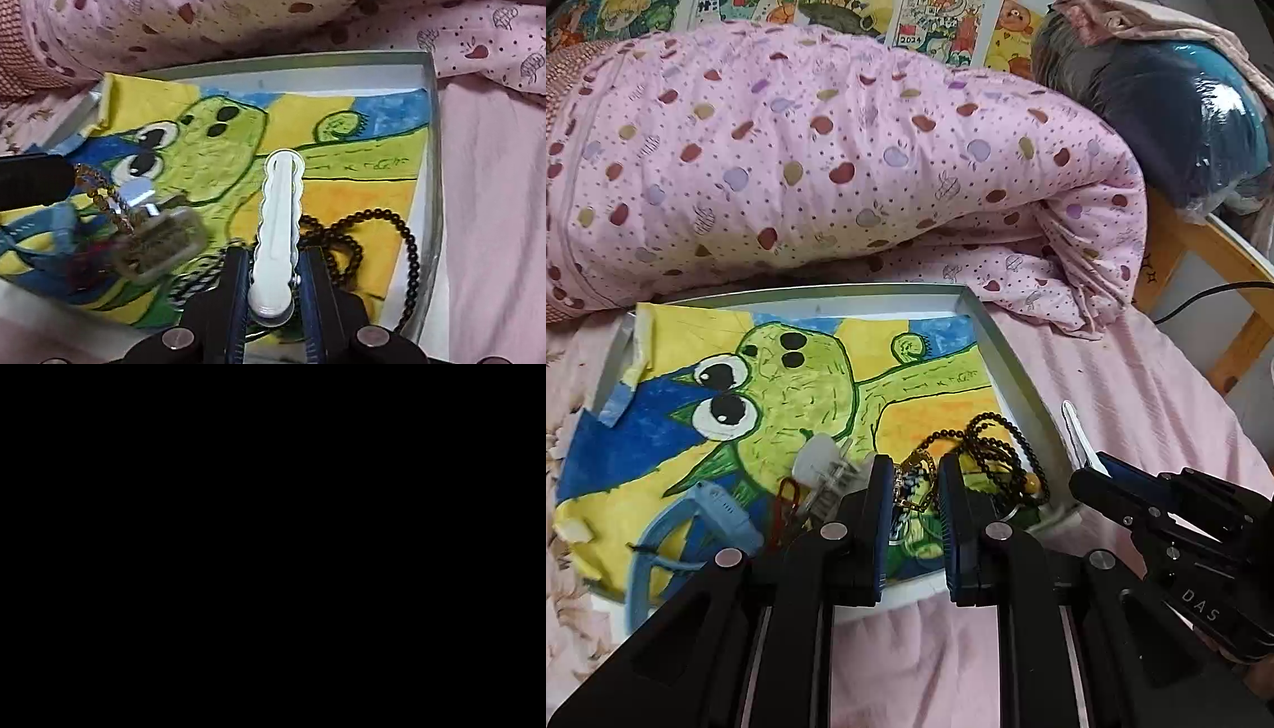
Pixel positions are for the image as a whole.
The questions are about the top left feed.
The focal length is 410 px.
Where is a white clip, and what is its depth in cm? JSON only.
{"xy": [279, 225], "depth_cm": 13.2}
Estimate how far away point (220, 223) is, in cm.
27.0
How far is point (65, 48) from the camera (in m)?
0.423
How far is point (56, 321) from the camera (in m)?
0.239
